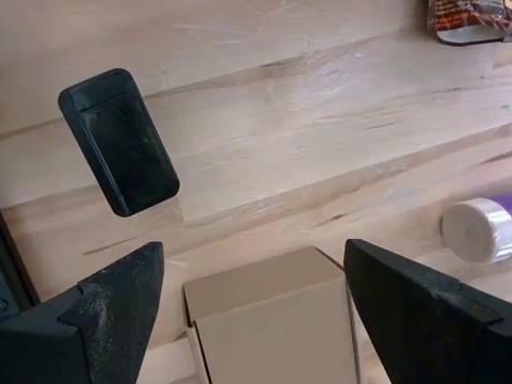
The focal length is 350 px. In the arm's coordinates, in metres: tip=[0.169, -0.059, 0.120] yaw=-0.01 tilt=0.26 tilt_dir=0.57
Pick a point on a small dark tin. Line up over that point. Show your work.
Small dark tin: at (118, 141)
Going straight down, the gripper lands at: (190, 184)
Offset right in the picture ≈ -0.040 m
Offset up in the picture ≈ 0.034 m
Picture right, in the arm's axes = (cos(yaw), sin(yaw)) = (cos(-0.01), sin(-0.01)) = (1.000, -0.010)
Picture up, in the arm's axes = (-sin(yaw), cos(yaw)) = (0.010, 1.000)
Move = offset right × picture right + offset up × picture up = -0.040 × (1.000, -0.010) + 0.034 × (0.010, 1.000) = (-0.040, 0.034) m
New position = tip + move = (0.169, -0.059) + (-0.040, 0.034) = (0.129, -0.025) m
Distance to move = √((-0.040)² + 0.034²) = 0.052 m
Lined up to begin with (within 0.02 m)? 0.052 ≥ 0.02, so no
